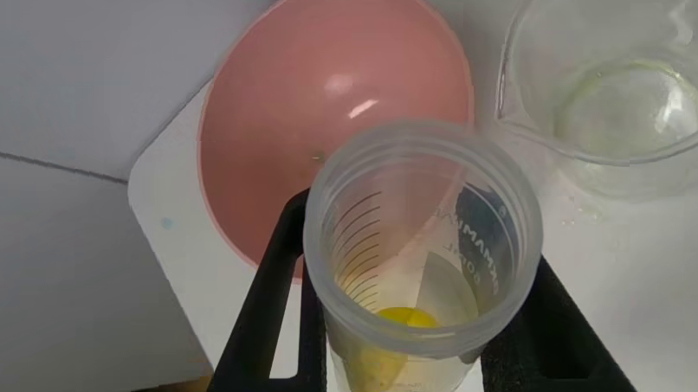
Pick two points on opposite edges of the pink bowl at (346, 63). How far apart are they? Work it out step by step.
True span ≈ 14.7 cm
Edges: (200, 174), (443, 21)
Apparent span = √((443 − 200)² + (174 − 21)²) = 287 px
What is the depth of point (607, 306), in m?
0.280
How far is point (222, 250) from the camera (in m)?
0.391
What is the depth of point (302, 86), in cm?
32.8
